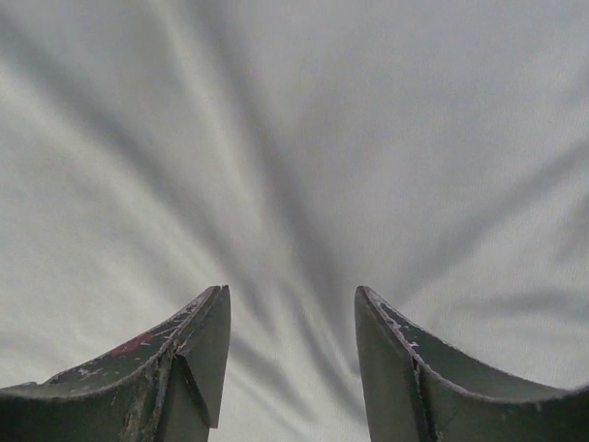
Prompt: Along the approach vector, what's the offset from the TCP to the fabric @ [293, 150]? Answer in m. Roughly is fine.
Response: 0.07

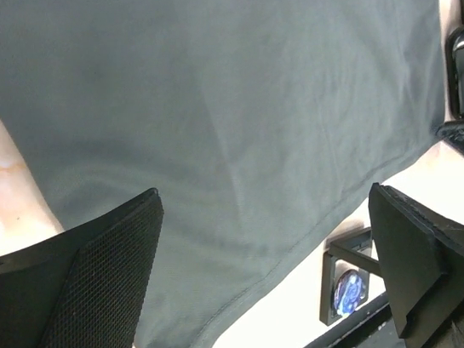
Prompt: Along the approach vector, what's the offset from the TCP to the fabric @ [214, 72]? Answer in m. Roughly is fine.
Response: 0.10

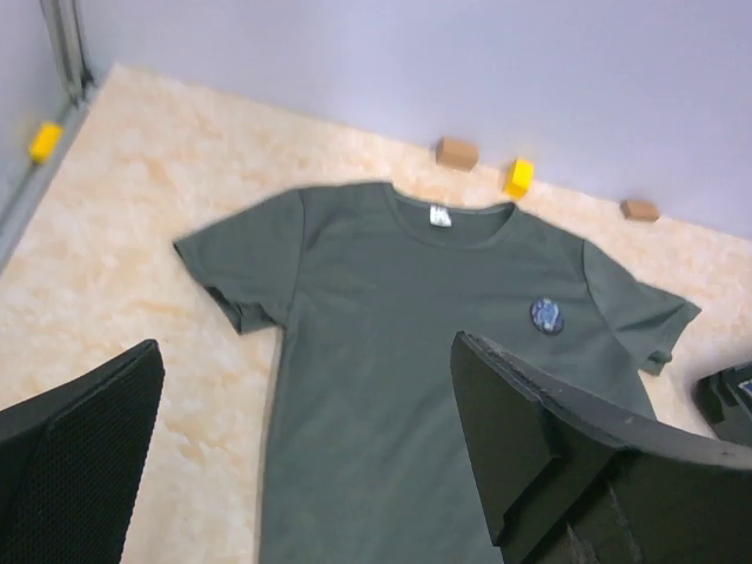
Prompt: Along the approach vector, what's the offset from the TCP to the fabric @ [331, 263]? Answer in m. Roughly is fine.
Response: 0.30

